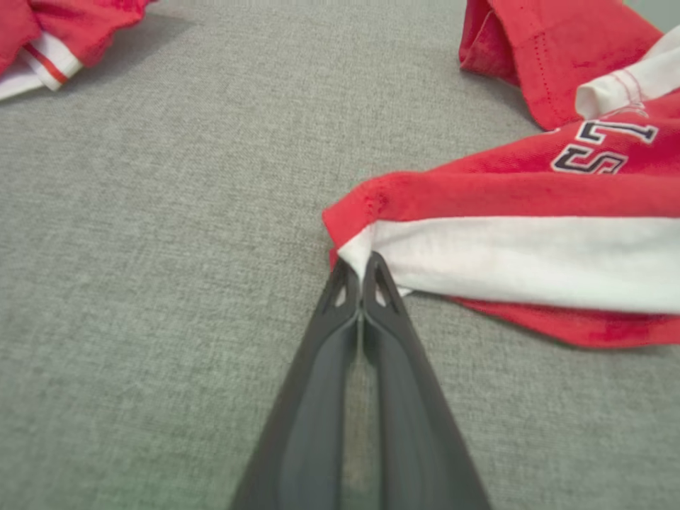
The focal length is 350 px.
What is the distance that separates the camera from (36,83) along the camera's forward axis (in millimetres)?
133

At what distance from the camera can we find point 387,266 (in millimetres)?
94

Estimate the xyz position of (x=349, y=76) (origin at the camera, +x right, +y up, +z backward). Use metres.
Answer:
(0.005, 0.084, -0.160)

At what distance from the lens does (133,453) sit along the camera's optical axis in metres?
0.078

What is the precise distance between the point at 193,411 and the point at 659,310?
0.126 meters

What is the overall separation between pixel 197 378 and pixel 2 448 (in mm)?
44

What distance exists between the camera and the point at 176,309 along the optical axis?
0.094 m

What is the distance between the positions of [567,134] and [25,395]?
0.168 meters

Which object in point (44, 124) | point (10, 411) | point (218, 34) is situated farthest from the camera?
point (218, 34)

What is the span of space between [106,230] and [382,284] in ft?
0.277

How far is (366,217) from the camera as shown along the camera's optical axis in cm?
9.7

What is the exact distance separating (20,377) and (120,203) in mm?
54

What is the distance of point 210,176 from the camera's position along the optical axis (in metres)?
0.119

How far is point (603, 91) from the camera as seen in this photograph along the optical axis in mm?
120

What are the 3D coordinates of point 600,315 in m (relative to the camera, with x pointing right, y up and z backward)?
(0.075, -0.018, -0.097)

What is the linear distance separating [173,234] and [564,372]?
12.0 cm

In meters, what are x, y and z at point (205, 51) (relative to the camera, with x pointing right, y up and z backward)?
(-0.064, 0.098, -0.162)

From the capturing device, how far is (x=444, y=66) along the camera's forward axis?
0.174m

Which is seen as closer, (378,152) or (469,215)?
(469,215)

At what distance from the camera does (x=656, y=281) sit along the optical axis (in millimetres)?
93

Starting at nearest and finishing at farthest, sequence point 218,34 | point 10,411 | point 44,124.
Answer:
point 10,411 → point 44,124 → point 218,34

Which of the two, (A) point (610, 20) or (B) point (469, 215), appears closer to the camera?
(B) point (469, 215)

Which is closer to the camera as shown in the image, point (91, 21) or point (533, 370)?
point (533, 370)
